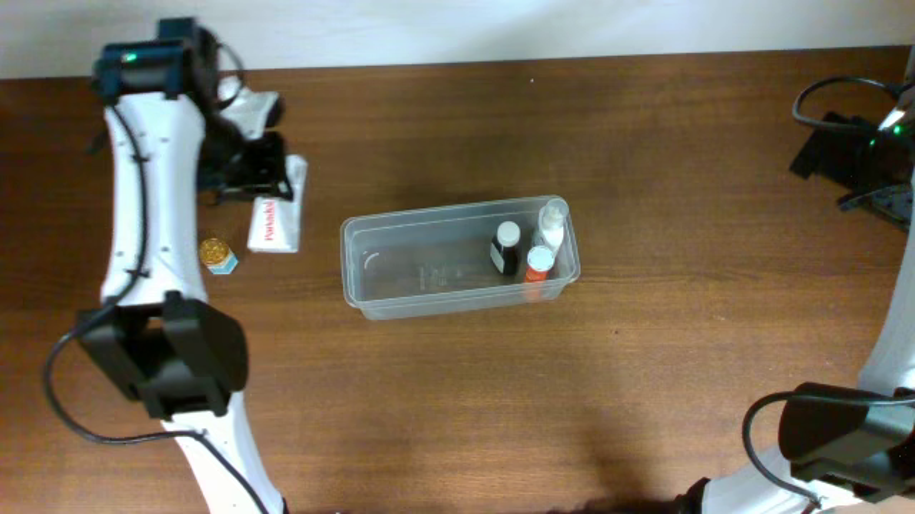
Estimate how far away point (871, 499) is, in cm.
50.1
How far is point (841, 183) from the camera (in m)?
0.621
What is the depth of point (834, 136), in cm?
64.7
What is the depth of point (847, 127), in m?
0.626
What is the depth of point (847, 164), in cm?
62.2
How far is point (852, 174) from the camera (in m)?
0.619
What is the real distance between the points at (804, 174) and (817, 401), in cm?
26.8
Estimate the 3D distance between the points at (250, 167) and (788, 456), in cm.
57.7
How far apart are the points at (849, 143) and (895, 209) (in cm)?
7.4
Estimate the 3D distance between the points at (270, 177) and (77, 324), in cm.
27.0
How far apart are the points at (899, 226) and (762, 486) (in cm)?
28.1
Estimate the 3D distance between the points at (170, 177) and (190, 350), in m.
0.140
